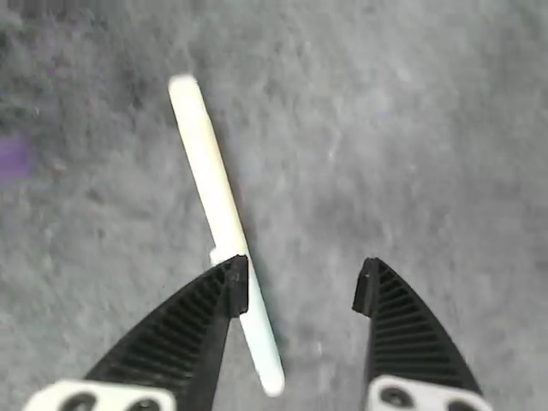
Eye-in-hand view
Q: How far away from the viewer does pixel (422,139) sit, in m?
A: 0.164 m
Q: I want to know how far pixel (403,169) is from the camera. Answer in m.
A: 0.167 m
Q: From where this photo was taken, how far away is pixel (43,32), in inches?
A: 5.6 in
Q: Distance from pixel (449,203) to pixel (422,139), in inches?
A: 1.3 in
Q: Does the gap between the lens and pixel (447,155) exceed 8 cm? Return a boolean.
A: true
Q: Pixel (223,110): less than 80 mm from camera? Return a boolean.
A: false
